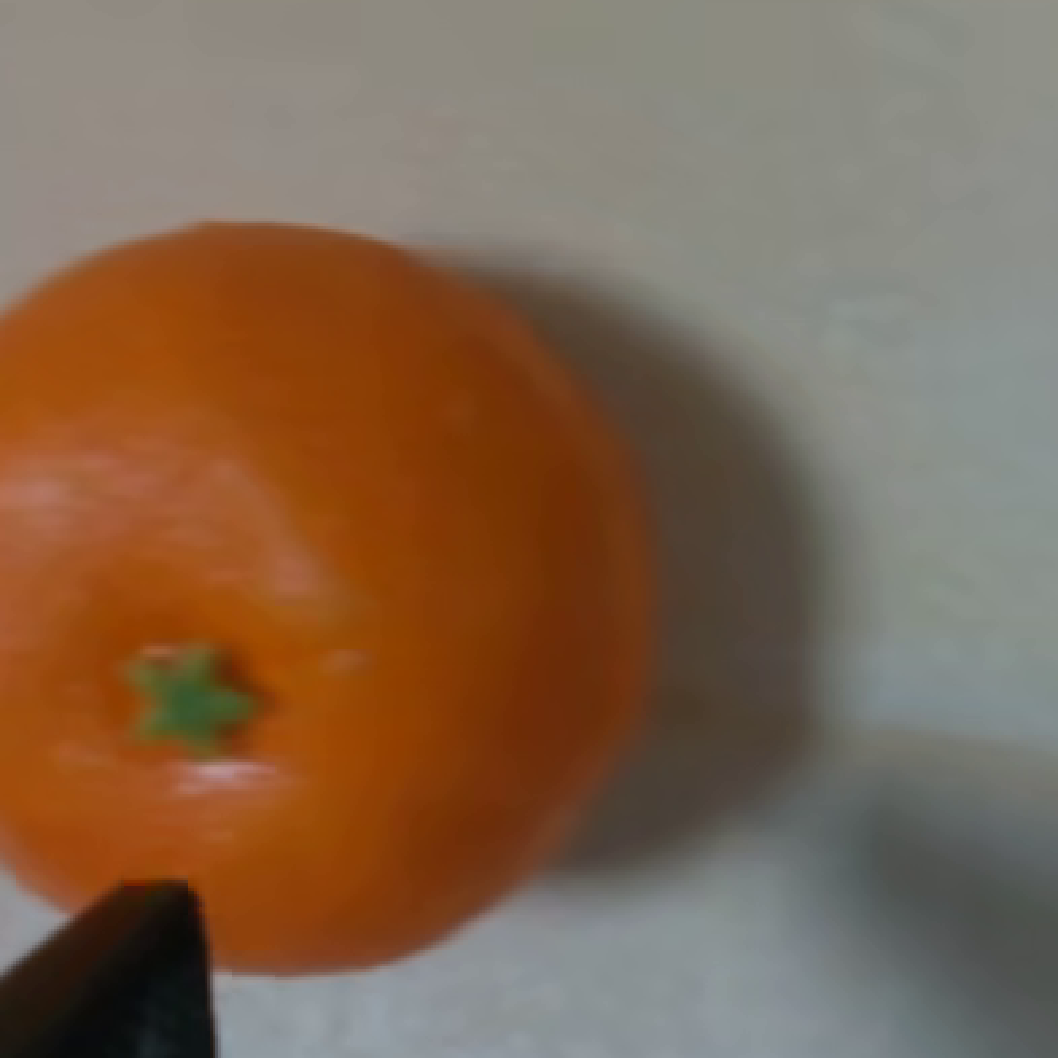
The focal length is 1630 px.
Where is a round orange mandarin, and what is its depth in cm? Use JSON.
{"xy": [251, 590], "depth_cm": 14.2}
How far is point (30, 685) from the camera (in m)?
0.145
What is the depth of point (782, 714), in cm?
19.9
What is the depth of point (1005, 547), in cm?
19.2
